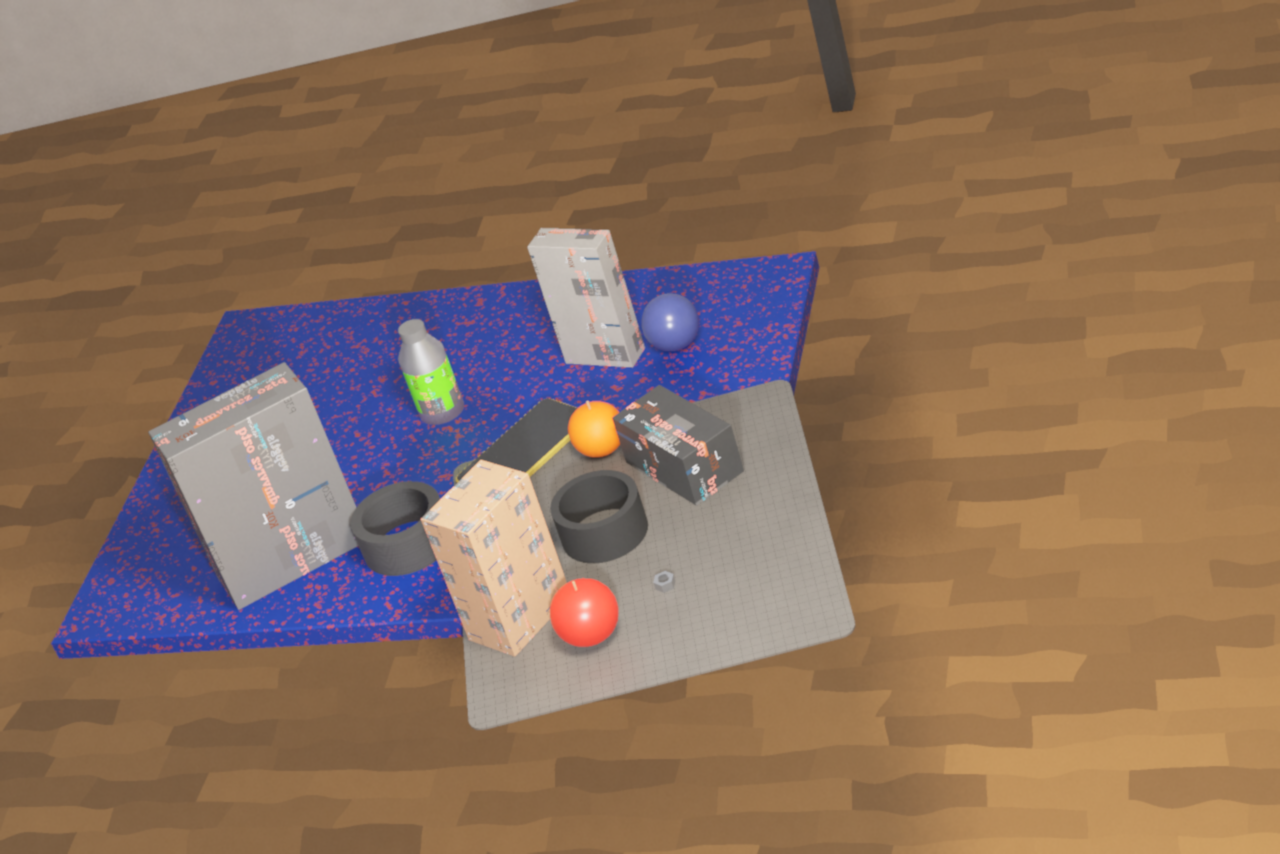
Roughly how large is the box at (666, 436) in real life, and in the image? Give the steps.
Physical size ≈ 14.3 cm
Opposite edges: (622, 410), (733, 477)
Size in pixels = √((733 − 622)² + (477 − 410)²) = 130 px
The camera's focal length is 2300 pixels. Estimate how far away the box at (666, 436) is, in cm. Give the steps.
Depth = focal length × physical size ÷ size in pixels = 2300 × 14.3 ÷ 130 = 253.0 cm
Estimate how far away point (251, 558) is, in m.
2.470
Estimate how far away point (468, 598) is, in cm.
230.1
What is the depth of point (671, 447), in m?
2.418
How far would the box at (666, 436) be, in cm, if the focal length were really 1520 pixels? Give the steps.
Depth = focal length × physical size ÷ size in pixels = 1520 × 14.3 ÷ 130 = 167.2 cm
